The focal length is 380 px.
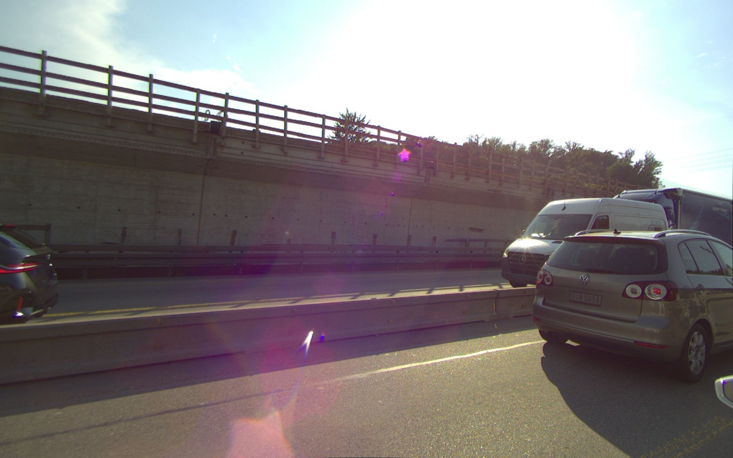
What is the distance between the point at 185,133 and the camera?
13068mm

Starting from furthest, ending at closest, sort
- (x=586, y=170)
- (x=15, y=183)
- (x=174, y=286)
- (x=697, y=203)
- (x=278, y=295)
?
(x=586, y=170), (x=697, y=203), (x=15, y=183), (x=174, y=286), (x=278, y=295)

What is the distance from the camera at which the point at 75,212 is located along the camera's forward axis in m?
12.5

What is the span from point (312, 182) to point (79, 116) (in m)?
8.27

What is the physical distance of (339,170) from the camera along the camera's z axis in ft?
53.5

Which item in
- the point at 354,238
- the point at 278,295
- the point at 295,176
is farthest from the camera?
the point at 354,238

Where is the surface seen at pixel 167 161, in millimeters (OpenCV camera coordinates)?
(-7158, -2395, 13348)

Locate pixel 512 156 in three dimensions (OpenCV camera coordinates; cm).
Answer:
(841, -425, 2206)

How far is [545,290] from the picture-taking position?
4.00m

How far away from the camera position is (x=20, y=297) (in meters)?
4.03

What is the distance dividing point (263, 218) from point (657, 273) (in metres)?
14.0

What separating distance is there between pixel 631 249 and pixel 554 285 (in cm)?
78

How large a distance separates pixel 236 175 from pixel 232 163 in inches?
33.0

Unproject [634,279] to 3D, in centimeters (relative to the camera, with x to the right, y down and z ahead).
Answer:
(250, 44, 354)

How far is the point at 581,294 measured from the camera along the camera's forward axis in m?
3.73

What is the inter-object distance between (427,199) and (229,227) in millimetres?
10281

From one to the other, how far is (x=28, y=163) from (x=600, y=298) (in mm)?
15497

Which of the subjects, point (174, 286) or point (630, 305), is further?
point (174, 286)

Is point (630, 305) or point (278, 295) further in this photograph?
point (278, 295)

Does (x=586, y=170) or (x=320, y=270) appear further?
(x=586, y=170)

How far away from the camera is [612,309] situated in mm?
3520

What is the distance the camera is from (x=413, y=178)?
18342mm

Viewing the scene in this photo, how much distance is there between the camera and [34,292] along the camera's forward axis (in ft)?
13.5
